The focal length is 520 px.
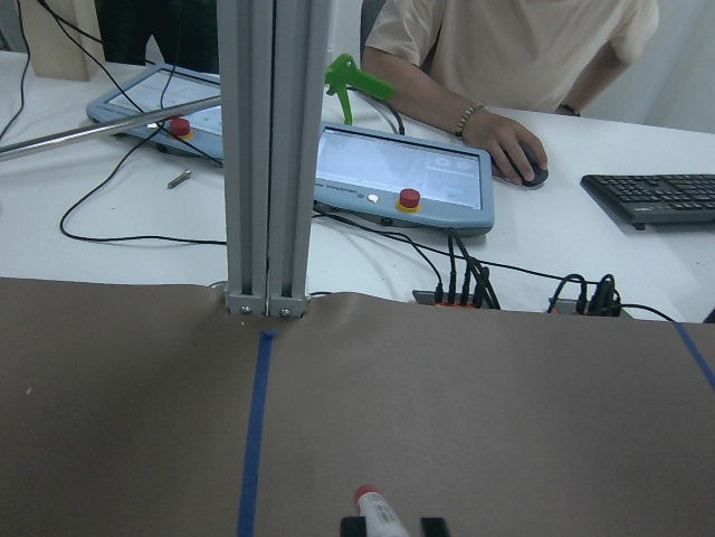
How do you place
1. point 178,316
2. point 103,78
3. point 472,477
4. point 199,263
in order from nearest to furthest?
point 472,477 < point 178,316 < point 199,263 < point 103,78

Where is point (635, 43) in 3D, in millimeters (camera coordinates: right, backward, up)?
(579, -1077, 474)

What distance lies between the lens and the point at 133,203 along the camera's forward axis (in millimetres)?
705

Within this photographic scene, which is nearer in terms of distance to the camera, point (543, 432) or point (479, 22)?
point (543, 432)

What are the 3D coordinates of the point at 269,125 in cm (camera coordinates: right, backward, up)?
(-5.7, -33.6, 9.4)

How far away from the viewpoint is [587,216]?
841mm

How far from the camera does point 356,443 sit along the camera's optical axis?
374 mm

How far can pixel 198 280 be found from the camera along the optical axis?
0.620 meters

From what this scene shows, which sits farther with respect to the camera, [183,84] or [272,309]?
[183,84]

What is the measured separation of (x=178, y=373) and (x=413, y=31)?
0.825 m

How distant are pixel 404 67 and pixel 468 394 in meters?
0.744

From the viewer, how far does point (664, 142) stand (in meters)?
1.104

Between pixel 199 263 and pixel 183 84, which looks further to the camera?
pixel 183 84

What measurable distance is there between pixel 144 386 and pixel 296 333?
4.85 inches

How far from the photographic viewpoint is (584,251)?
770 millimetres

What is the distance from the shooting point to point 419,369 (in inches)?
16.95

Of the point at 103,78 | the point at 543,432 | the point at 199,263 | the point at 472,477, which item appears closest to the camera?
the point at 472,477

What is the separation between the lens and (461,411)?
1.334 ft

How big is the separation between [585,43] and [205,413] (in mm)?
1013

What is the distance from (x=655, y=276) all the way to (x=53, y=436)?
2.484 feet

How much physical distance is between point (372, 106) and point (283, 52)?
736 millimetres

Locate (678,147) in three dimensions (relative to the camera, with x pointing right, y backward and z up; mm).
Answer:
(680, -1095, 261)

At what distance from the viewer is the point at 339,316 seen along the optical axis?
0.459 meters
